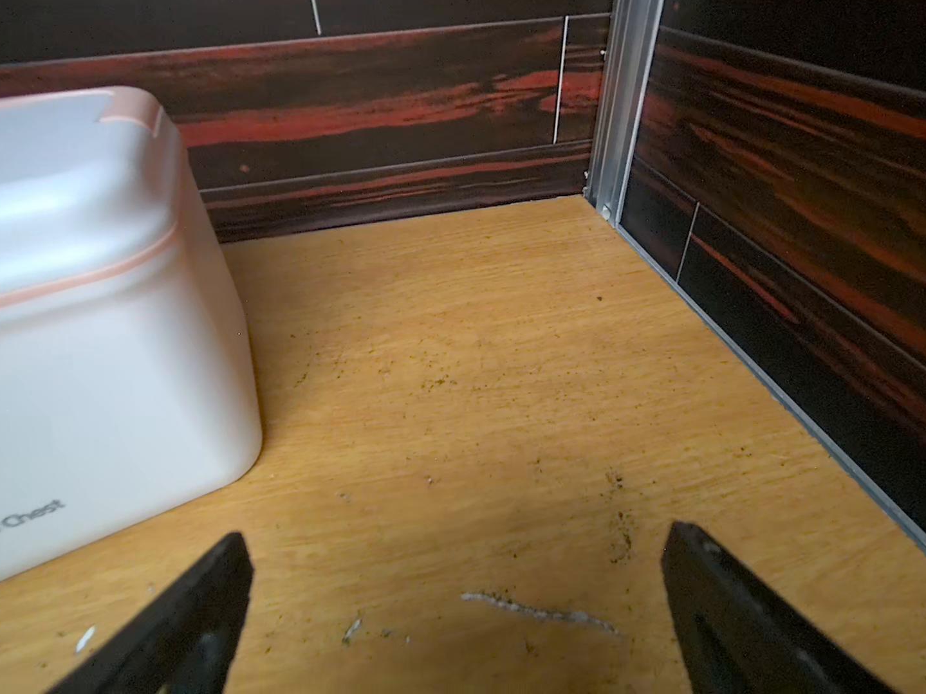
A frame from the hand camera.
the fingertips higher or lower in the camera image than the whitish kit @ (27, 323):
lower
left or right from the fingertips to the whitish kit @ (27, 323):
left
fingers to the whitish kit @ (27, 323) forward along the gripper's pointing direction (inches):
2.4
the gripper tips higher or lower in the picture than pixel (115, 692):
higher
